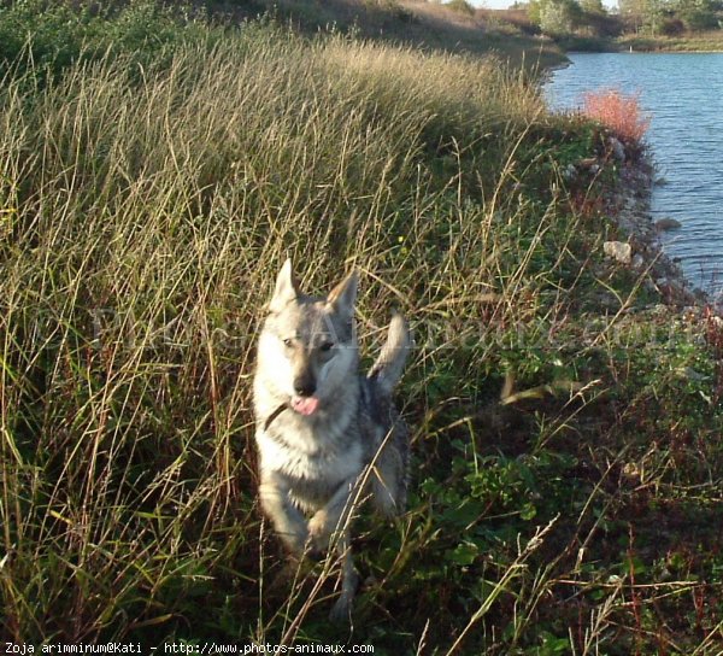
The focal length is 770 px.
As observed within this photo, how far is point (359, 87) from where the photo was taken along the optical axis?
29.9 feet

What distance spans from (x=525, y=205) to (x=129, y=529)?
4.83m

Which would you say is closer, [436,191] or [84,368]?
[84,368]

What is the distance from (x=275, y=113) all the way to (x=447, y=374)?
3380 mm

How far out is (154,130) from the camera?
216 inches

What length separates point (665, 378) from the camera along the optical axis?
4574 mm

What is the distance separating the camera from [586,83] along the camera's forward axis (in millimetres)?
25750

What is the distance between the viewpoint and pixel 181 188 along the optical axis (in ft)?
13.7

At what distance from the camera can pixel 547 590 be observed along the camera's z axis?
2893 mm

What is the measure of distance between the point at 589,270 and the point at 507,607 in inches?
174

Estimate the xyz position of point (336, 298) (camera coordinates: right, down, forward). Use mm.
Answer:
(-101, -121, 3168)

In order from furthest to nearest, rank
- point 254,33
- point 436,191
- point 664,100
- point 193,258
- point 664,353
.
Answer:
point 664,100, point 254,33, point 436,191, point 664,353, point 193,258

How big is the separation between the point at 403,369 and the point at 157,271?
131 centimetres

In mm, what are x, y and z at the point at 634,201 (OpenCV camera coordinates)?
(3920, -1809, 11125)

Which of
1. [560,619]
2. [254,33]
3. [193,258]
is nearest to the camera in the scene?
[560,619]

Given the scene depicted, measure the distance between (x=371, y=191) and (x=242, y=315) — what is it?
2.68 m

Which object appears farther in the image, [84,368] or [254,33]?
[254,33]

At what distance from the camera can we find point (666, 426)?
13.9 feet

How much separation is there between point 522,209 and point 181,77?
367cm

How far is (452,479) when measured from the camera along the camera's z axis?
3561 mm

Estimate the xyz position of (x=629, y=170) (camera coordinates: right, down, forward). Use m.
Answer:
(4.41, -2.59, 12.75)

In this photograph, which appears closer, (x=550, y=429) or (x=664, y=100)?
(x=550, y=429)

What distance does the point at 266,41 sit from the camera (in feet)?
33.0
